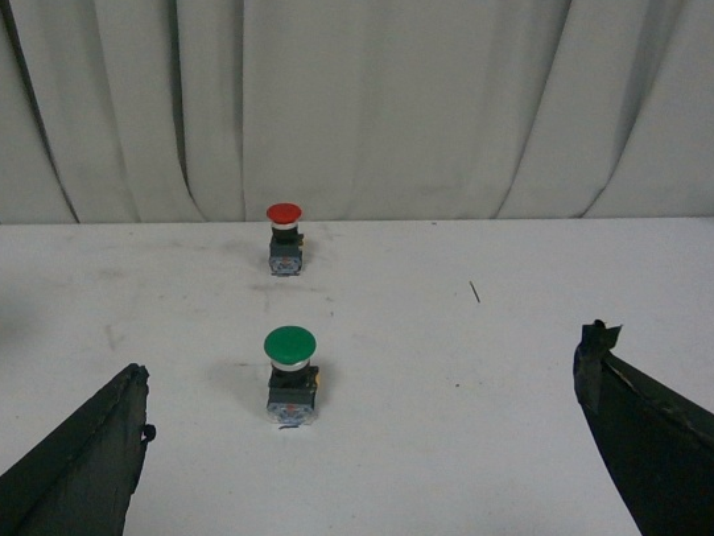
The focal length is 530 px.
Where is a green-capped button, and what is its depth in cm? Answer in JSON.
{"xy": [291, 343], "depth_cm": 38.7}
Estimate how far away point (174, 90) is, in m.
0.603
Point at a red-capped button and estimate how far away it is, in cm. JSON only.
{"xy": [281, 214], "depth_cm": 57.2}
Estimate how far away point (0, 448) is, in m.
0.407
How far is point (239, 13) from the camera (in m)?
0.552
